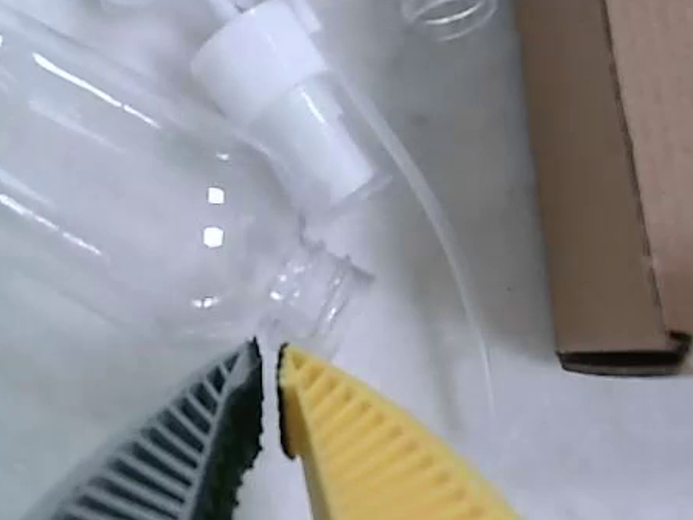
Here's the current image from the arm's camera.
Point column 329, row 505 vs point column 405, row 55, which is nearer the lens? Point column 329, row 505.
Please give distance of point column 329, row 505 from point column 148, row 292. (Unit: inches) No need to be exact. 3 inches.
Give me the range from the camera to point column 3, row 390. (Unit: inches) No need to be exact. 6 inches.
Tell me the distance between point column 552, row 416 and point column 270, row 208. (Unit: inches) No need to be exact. 3 inches.
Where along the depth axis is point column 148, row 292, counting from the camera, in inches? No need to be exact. 6 inches.
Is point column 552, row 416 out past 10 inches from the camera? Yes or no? No.
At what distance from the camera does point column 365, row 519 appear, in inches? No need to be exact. 4 inches.
